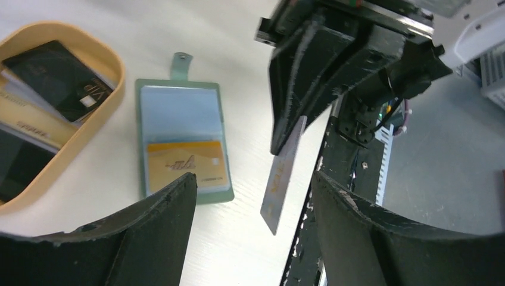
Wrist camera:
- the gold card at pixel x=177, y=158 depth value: 29 centimeters
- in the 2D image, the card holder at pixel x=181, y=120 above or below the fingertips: above
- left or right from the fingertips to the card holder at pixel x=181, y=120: left
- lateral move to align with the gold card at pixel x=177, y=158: left 9 centimeters
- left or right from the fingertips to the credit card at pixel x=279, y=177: right
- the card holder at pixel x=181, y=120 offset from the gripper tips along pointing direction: 14 centimeters
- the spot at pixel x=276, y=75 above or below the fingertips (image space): above
